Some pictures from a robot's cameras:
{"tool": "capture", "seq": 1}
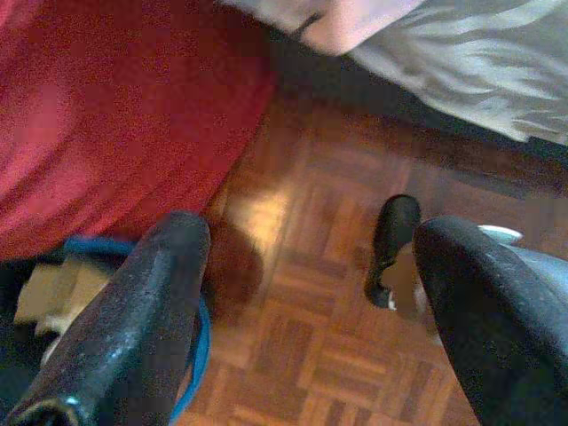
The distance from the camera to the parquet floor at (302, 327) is 0.666 metres.
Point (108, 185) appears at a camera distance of 0.340 metres.
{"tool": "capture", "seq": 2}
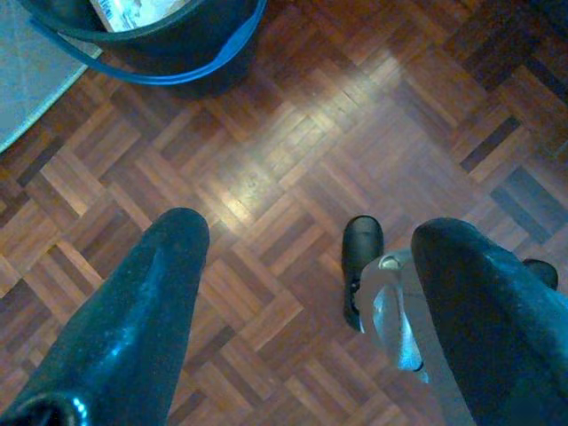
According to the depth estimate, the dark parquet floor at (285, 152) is 0.653 metres from the camera.
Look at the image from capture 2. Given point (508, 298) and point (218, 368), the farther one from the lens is point (218, 368).
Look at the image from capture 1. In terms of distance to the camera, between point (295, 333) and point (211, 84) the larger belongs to point (295, 333).
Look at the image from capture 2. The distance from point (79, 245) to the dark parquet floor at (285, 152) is 0.435 metres.
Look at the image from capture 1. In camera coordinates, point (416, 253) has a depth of 0.103 metres.
